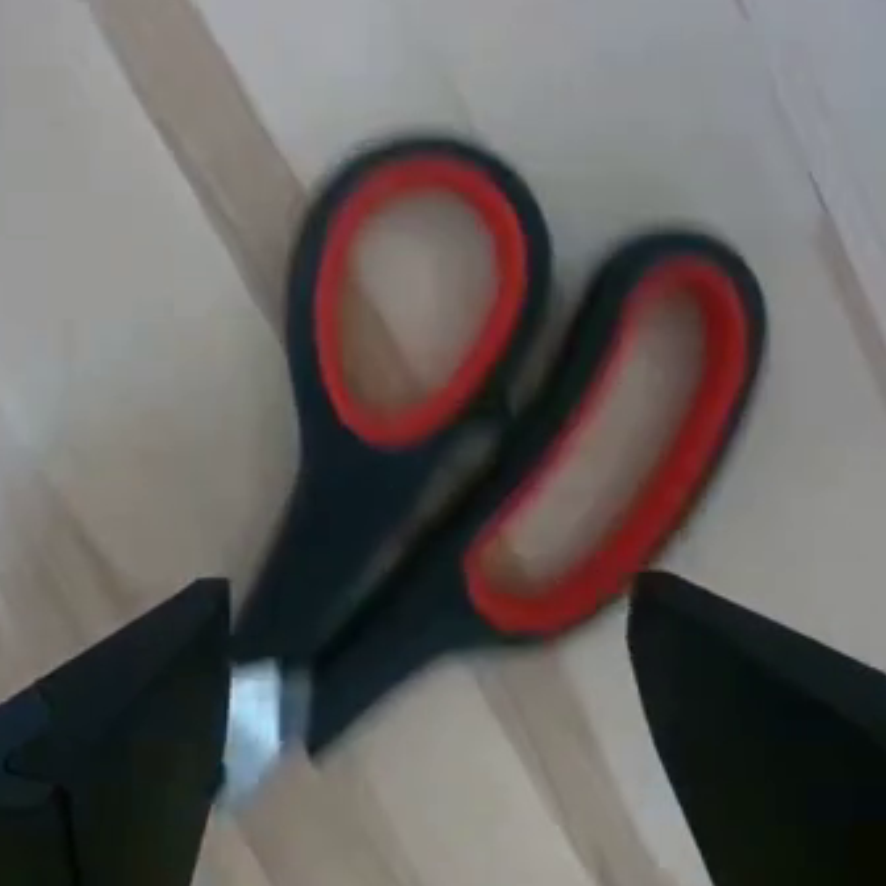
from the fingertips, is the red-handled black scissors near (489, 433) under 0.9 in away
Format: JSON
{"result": false}
